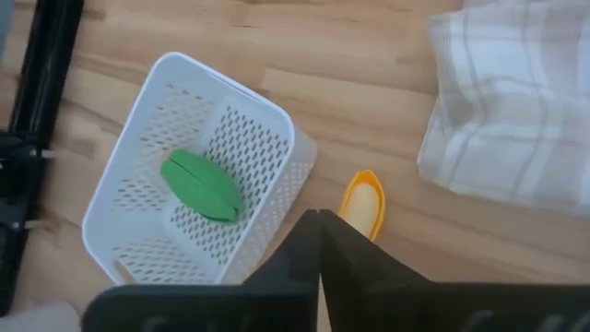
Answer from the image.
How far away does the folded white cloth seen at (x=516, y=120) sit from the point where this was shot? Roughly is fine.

The distance from the camera to the folded white cloth seen at (x=516, y=120) is 181 mm.

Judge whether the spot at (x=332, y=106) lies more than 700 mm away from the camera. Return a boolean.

false

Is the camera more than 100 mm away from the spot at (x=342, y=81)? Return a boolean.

true

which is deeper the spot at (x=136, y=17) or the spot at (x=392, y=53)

Of the pair the spot at (x=136, y=17) and the spot at (x=392, y=53), the one farther out is the spot at (x=136, y=17).

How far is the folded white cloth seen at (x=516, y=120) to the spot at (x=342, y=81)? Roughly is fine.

The Euclidean distance from the folded white cloth seen at (x=516, y=120) to the spot at (x=342, y=81) measures 140 mm.

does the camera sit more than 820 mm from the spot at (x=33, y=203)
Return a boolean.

false

